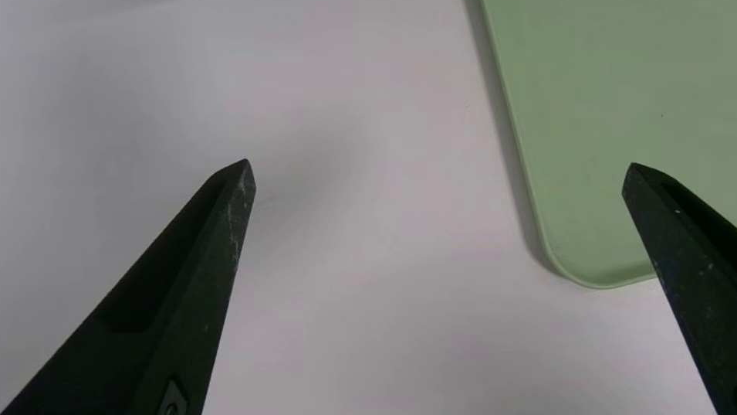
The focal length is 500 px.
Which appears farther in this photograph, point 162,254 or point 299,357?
point 299,357

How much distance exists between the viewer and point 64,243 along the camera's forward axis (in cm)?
30.1

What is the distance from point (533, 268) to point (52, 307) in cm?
28.1

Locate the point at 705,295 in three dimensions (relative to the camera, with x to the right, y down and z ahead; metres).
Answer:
(0.061, 0.016, 0.086)

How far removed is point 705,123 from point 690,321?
239 millimetres

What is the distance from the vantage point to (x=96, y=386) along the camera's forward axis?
6.8 centimetres

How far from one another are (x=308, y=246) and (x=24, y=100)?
19.1cm

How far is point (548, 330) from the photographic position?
0.281 m

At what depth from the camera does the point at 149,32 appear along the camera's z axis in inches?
11.83

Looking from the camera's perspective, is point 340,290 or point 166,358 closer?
point 166,358

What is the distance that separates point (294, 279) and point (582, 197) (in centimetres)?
17.3

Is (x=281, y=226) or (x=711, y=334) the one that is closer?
(x=711, y=334)

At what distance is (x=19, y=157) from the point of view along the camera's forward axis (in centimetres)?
30.4

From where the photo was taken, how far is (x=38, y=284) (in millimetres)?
302

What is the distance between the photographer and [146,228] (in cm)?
29.9

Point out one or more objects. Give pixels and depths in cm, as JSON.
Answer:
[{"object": "tray", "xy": [680, 69], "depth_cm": 27.7}]

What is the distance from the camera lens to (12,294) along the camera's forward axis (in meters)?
0.303

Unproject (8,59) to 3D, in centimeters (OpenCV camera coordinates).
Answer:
(-21.4, -8.8, 30.6)
